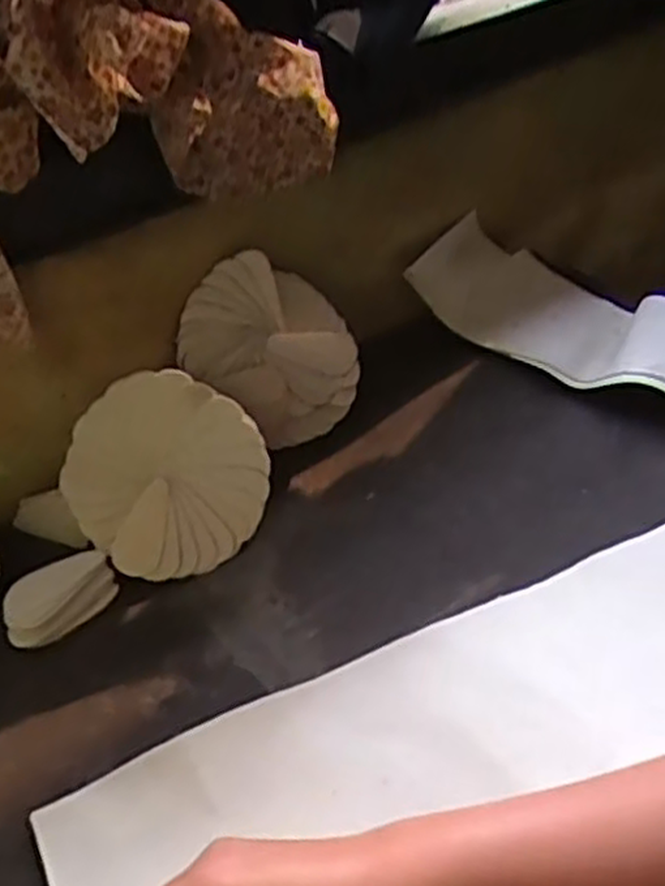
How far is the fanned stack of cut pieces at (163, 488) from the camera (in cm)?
57.3
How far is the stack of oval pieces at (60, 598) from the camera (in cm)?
57.1
